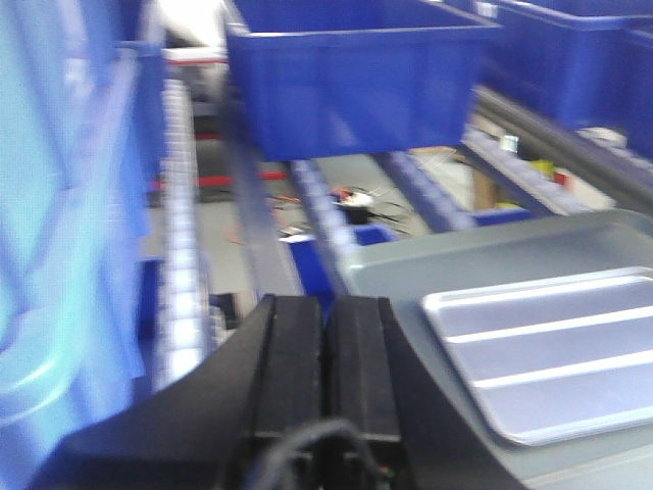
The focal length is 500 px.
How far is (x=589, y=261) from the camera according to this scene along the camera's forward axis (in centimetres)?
49.5

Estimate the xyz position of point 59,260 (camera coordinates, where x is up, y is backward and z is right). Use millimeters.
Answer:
(-17, -228, -113)

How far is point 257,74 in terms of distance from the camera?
0.614 meters

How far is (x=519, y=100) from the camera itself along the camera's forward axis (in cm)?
87.2

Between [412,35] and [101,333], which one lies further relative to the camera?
[412,35]

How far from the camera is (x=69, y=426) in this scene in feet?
0.794

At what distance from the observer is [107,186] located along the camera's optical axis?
12.91 inches

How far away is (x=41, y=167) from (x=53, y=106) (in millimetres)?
36

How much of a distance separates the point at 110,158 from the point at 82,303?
163mm

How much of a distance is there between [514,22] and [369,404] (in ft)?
2.919

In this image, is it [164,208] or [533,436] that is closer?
[533,436]

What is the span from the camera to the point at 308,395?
0.085 metres

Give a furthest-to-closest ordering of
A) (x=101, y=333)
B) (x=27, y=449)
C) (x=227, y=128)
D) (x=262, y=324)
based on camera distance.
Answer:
(x=227, y=128) > (x=101, y=333) > (x=27, y=449) > (x=262, y=324)

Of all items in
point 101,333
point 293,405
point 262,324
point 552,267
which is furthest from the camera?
point 552,267

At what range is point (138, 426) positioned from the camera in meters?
0.065

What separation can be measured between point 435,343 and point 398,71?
38.4 cm

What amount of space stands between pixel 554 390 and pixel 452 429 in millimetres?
329

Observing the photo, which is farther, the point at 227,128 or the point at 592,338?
the point at 227,128

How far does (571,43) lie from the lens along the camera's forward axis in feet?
2.372

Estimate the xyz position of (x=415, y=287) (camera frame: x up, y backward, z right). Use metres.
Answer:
(-0.059, -0.467, 0.094)

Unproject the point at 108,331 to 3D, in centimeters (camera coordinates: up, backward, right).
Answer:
(-7.0, -32.8, -13.2)

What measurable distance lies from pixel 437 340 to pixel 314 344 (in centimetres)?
32.7

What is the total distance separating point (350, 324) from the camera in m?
0.104
